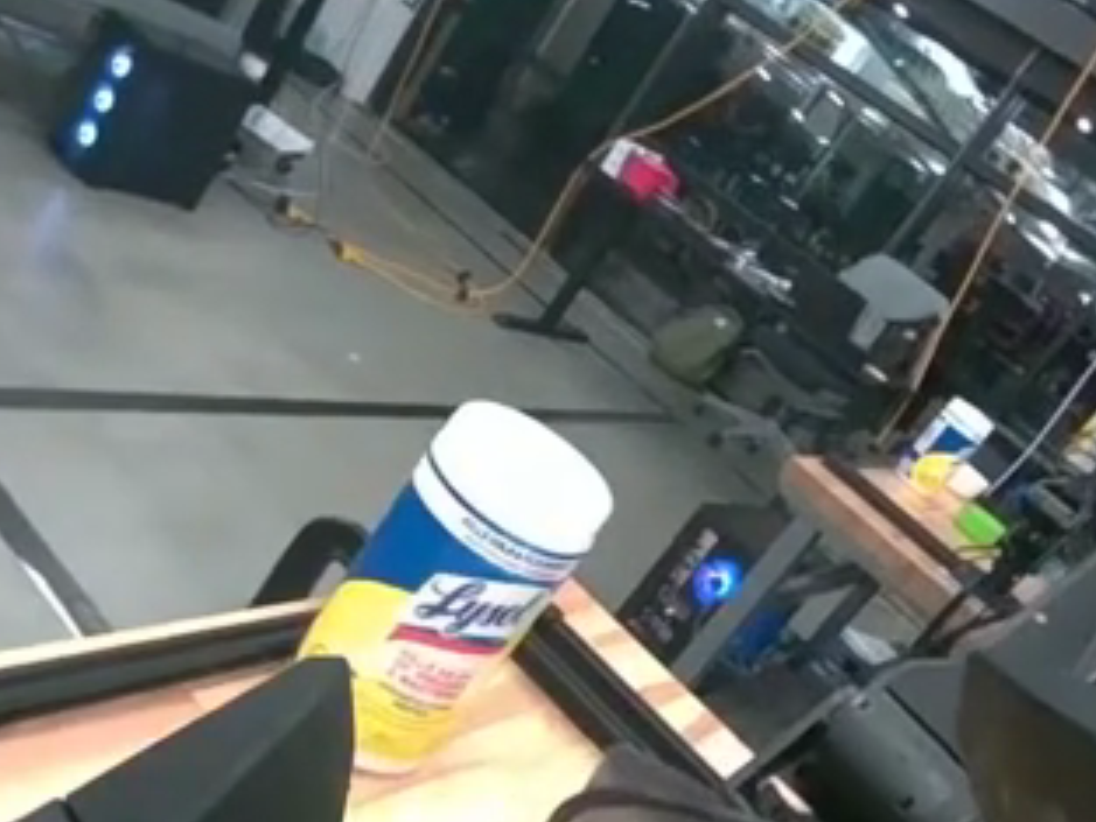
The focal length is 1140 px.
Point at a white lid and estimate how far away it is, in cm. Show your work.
Pixel: (526, 477)
Endpoints: (446, 425), (598, 526)
Span in the image = sqrt((598 - 446)**2 + (526 - 425)**2) = 182 px
Real span ~ 10.3 cm
Depth = focal length * real span / span in the image = 1140 * 10.3 / 182 = 64.5 cm
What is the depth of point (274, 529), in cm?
256.9
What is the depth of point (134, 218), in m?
3.592
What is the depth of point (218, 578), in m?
2.291
